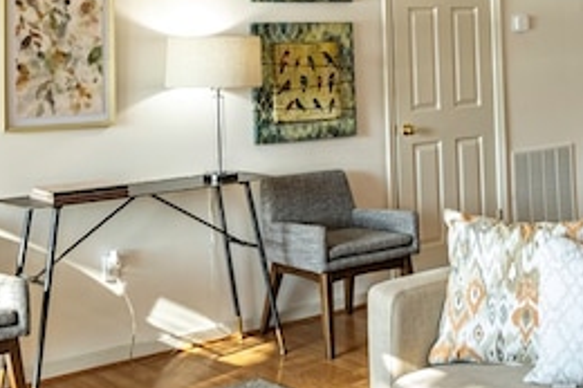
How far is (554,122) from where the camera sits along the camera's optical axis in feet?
21.8

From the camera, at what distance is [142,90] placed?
504 cm

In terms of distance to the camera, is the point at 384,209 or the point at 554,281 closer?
the point at 554,281

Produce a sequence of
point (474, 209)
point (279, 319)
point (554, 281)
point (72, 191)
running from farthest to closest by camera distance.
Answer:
point (474, 209) → point (279, 319) → point (72, 191) → point (554, 281)

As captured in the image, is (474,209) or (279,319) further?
(474,209)

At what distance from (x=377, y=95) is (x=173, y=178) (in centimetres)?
138

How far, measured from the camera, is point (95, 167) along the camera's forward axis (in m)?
4.92

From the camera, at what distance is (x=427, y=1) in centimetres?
601

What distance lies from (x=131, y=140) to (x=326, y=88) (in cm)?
113

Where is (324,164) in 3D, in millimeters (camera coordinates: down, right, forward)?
(-155, 181, 5617)

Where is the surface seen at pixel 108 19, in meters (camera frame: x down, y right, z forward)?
(-0.79, -0.82, 4.89)

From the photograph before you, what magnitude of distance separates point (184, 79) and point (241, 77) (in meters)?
0.25

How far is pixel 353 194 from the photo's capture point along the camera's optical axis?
225 inches

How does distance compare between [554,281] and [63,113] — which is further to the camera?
[63,113]

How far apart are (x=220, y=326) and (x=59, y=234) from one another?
0.96 meters

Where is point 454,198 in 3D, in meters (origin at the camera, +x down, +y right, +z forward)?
(0.03, 0.98, 6.18)

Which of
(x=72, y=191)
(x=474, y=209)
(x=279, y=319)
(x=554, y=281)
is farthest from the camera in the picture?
(x=474, y=209)

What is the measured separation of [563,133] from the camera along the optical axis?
22.0ft

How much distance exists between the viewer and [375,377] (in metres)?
3.16

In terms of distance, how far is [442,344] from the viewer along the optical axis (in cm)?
307

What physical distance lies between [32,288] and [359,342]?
5.08ft

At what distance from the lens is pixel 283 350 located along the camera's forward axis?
4.94 meters

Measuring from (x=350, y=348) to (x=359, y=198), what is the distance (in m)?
1.12
